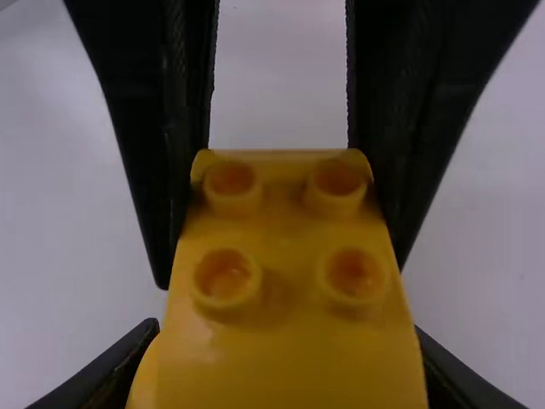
**Question:** Tell me the distance from the viewpoint to the point at (109, 249). Give it in m. Just the number.
**Answer:** 0.126

**Question:** How much is the distance from the point at (327, 133) to the point at (109, 249)? Give it in m. Just the number.
**Answer:** 0.109

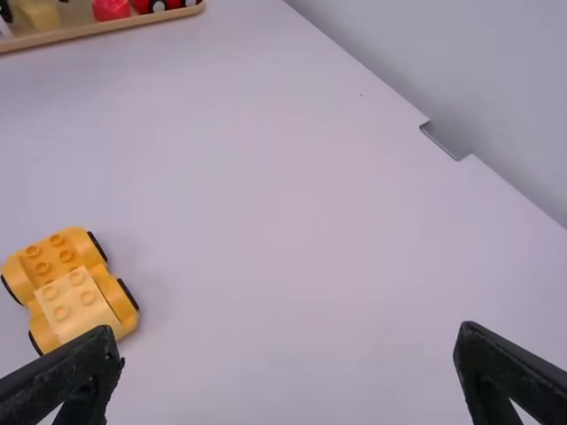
**Question:** Tell me the distance from the viewpoint to the point at (352, 319). Give it in m. Just the number.
**Answer:** 0.275

**Question:** How much is the distance from the point at (420, 145) to the point at (187, 50)? Give it in m. Just the number.
**Answer:** 0.312

